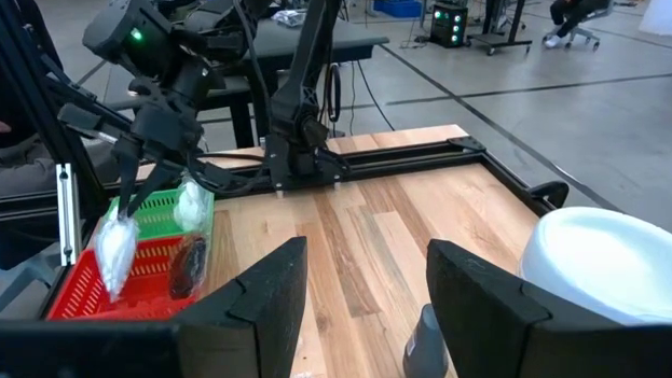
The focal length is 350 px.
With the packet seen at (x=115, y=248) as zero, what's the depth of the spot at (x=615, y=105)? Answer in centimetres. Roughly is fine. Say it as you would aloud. two hundred ninety-six centimetres
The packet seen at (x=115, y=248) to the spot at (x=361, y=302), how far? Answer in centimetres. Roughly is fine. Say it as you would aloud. twenty-nine centimetres
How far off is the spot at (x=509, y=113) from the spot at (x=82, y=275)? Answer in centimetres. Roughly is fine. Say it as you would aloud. three hundred forty centimetres
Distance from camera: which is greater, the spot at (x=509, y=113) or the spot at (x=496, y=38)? the spot at (x=496, y=38)
